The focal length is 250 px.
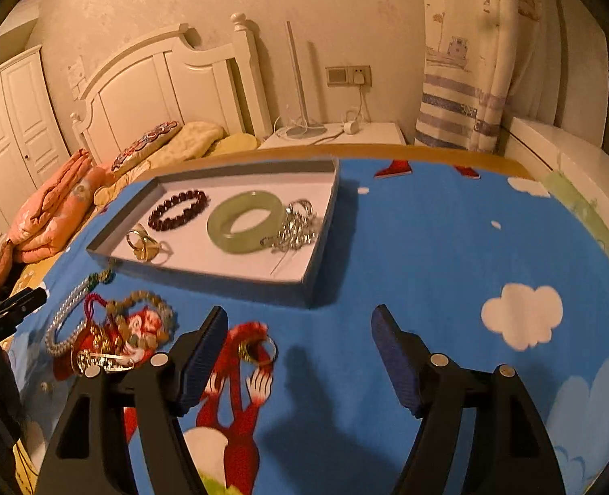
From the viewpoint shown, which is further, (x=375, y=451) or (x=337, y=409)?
(x=337, y=409)

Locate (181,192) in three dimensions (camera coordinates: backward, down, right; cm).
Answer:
(-33.9, -8.4, -18.7)

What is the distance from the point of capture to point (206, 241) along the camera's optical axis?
0.797ft

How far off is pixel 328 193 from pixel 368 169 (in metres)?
0.076

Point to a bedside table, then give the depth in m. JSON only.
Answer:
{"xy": [339, 135], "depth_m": 0.816}

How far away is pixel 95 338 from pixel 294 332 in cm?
17.9

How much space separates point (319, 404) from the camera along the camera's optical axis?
12.3 centimetres

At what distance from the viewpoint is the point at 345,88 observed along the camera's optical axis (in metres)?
0.839

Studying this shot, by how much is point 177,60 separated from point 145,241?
3.553 ft

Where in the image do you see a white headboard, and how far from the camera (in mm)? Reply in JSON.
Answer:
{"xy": [169, 86], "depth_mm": 888}

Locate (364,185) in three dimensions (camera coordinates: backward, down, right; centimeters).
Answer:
(-27.4, -7.1, 7.0)

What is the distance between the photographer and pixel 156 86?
34.90 inches

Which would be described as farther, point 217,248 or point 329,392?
point 217,248

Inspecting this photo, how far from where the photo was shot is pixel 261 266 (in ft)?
0.683

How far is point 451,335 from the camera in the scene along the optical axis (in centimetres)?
13.6

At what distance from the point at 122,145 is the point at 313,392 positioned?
1734 millimetres

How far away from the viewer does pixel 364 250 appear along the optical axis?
0.668 ft

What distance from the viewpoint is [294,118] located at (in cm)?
97.7
